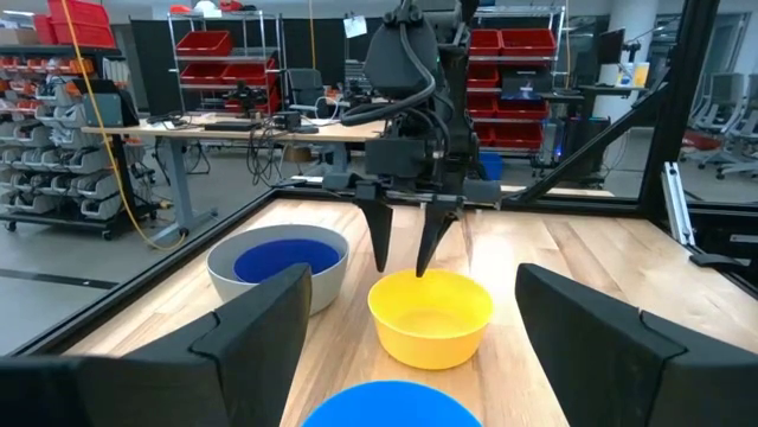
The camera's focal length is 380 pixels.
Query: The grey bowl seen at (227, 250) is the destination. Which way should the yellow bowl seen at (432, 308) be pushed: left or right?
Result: left
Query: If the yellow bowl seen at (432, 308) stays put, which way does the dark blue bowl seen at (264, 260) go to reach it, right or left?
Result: right
